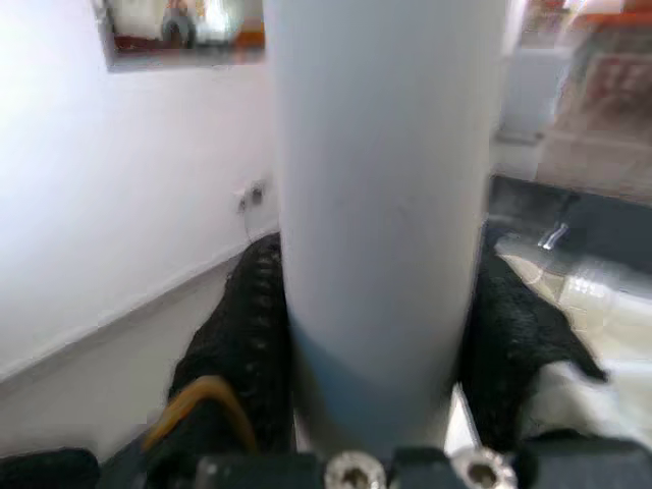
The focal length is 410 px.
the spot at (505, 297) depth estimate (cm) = 6.7
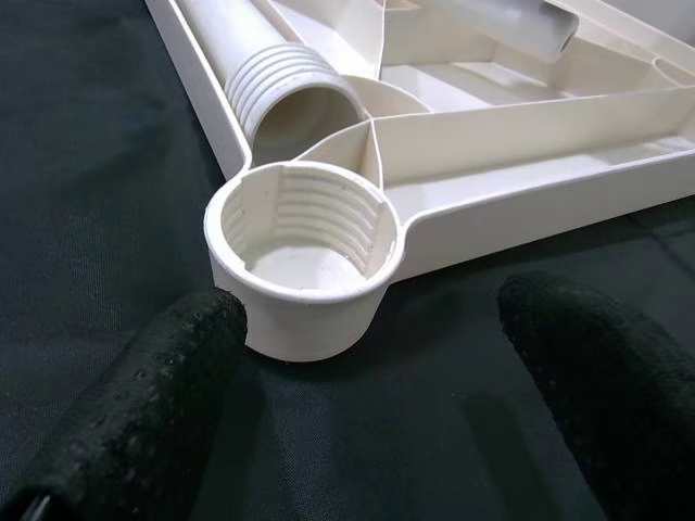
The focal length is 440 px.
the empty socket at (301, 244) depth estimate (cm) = 15.9
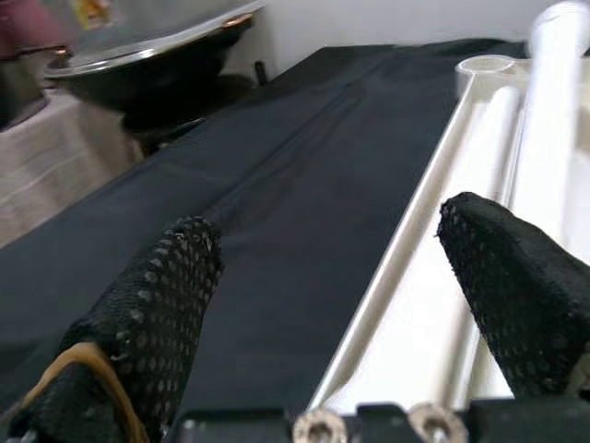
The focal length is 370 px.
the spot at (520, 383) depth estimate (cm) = 6.9
